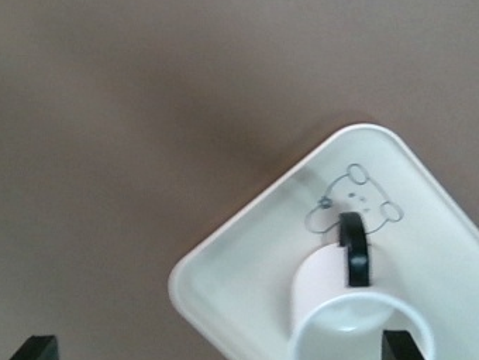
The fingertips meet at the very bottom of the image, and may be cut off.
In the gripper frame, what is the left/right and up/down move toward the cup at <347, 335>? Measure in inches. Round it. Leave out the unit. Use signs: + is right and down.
(3, 5)
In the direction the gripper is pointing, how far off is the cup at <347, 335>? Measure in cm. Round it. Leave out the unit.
27
